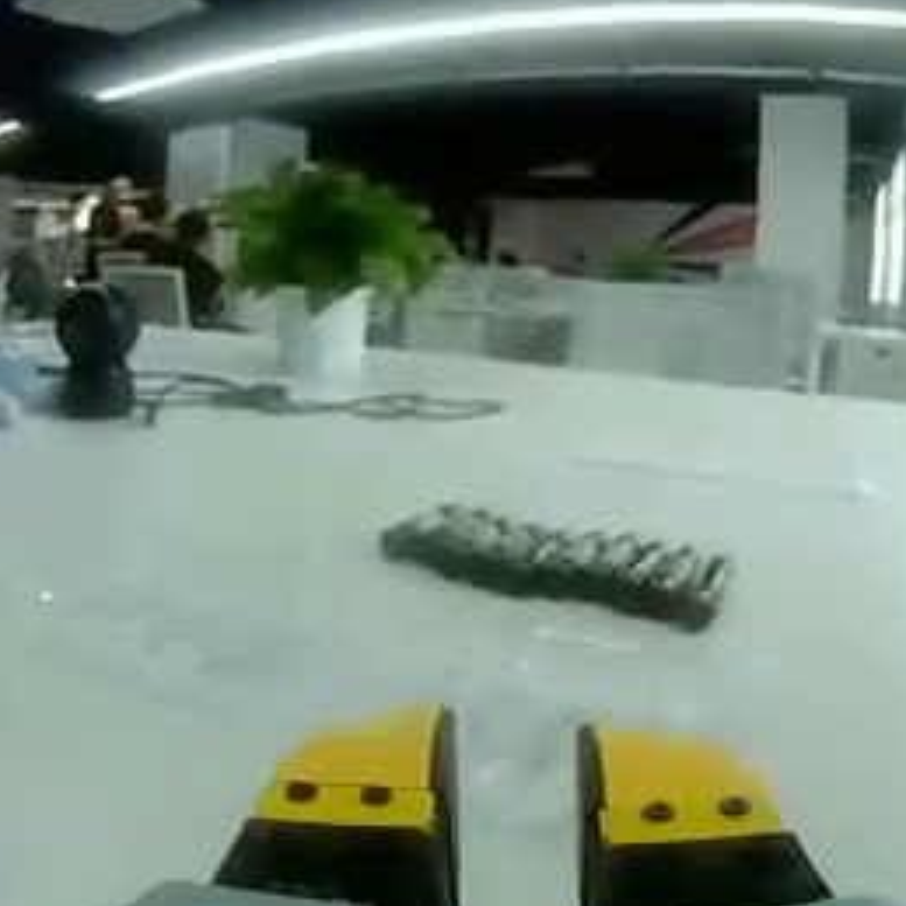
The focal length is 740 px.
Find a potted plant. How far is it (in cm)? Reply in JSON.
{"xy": [327, 236], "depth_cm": 99.6}
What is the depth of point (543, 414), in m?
0.870
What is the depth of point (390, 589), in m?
0.357
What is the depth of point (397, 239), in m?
1.029
